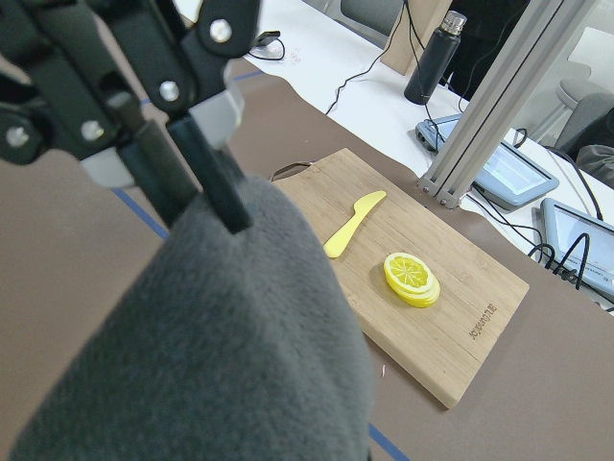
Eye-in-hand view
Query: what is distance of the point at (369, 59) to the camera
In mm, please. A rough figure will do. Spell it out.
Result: one thousand three hundred ten millimetres
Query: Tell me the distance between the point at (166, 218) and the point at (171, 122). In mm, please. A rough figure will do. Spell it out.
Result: thirty millimetres
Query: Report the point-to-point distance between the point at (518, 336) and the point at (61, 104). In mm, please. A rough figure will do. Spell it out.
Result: five hundred forty-eight millimetres
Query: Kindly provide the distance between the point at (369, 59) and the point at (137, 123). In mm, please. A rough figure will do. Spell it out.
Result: one thousand two hundred ninety-one millimetres
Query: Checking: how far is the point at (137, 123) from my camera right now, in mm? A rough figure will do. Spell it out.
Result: one hundred thirty millimetres
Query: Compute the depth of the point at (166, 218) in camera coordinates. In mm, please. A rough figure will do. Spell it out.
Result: one hundred thirty-six millimetres
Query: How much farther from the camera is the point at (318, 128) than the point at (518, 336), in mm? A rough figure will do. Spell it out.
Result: two hundred two millimetres
